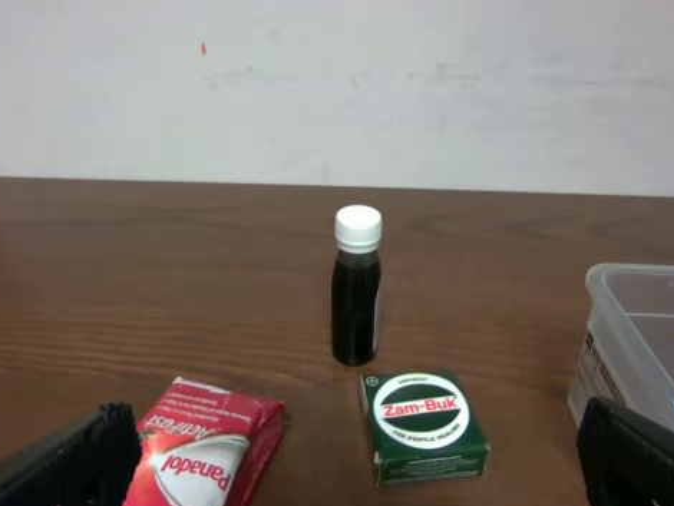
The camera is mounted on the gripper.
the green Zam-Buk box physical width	63 millimeters.
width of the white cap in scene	28 millimeters.
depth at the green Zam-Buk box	257 millimeters.
